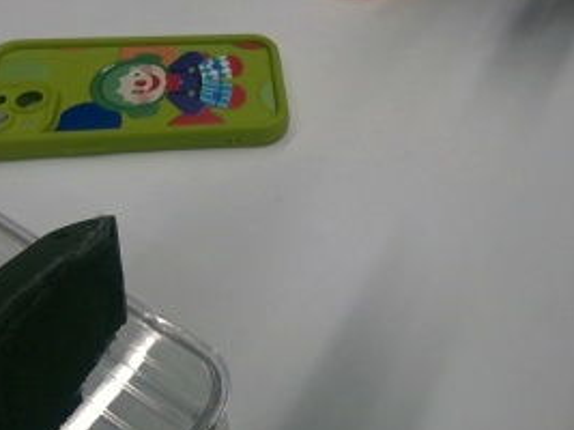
Q1. please estimate depth for pixel (235,132)
Report lengths in millimeters. Reply in plain English.
A1. Roughly 222 millimetres from the viewpoint.

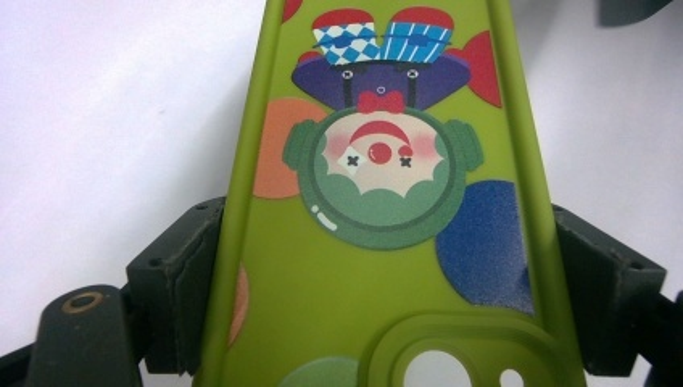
Q2. please estimate depth for pixel (227,233)
Report lengths in millimeters. Reply in plain English.
A2. Roughly 72 millimetres from the viewpoint.

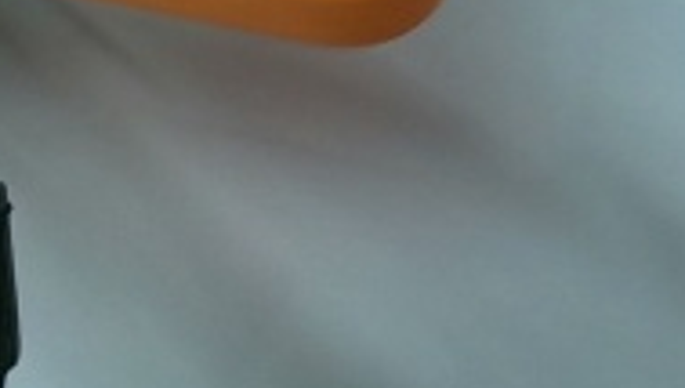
Q3. please estimate depth for pixel (150,27)
Report lengths in millimeters. Reply in plain English.
A3. Roughly 198 millimetres from the viewpoint.

